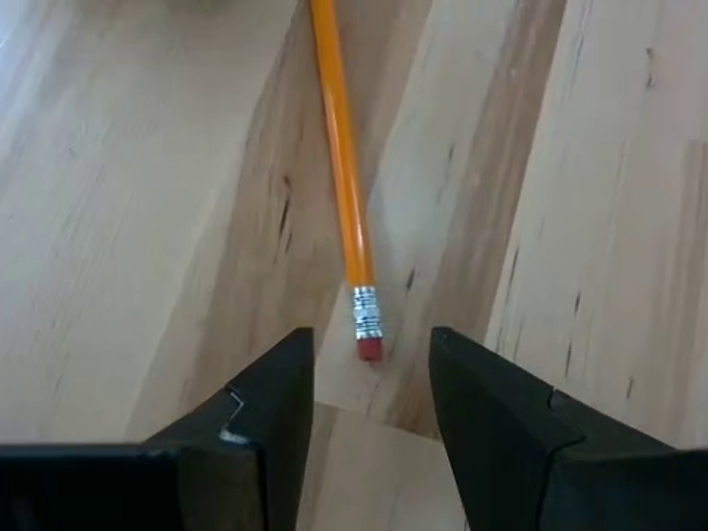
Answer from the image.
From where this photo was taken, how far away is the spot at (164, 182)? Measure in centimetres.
14.8 cm
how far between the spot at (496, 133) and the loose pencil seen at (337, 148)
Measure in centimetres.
5.2 cm
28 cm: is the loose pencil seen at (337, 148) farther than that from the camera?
nope
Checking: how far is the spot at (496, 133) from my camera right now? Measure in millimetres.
155 mm
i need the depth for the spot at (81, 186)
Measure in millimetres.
146 mm
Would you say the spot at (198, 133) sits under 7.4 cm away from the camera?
nope
